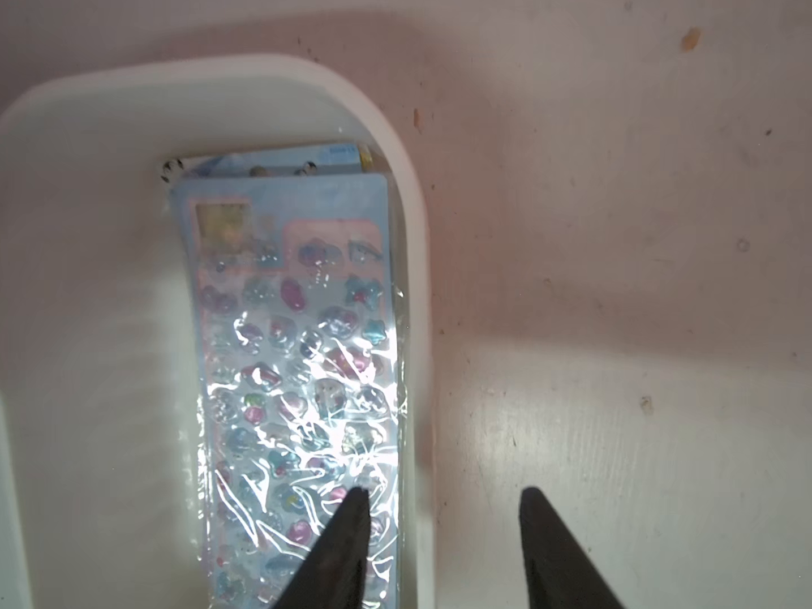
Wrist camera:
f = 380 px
> Right or left: which way to slide the gripper toward the stickers at [300, 365]? Answer in JSON.
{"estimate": "left"}
> Let me know the depth of the stickers at [300, 365]. Use inches. Answer in JSON.
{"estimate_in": 7.3}
